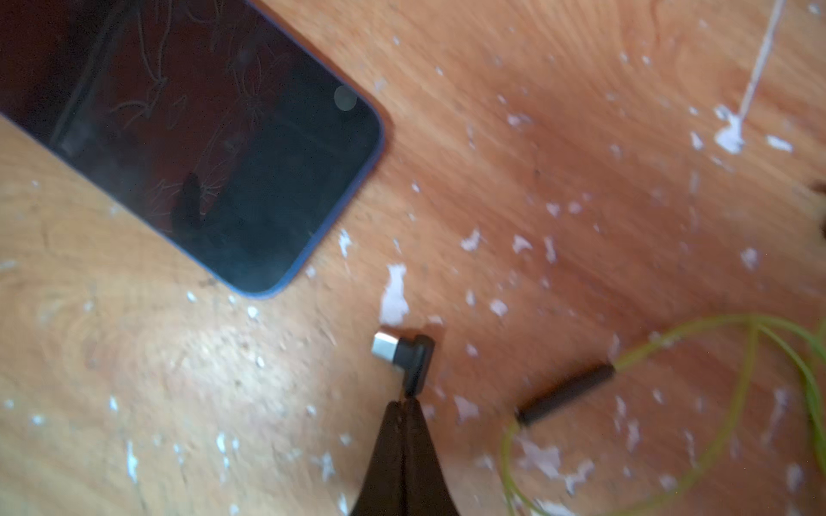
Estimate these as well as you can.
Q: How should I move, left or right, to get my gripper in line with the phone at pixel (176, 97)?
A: left
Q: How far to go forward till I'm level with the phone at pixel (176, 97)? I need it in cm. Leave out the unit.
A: 4
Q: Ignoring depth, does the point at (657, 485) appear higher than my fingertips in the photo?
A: no
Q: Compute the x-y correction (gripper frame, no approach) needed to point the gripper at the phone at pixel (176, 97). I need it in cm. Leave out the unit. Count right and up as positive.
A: (-8, 9)
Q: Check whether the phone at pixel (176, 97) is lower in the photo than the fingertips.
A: no
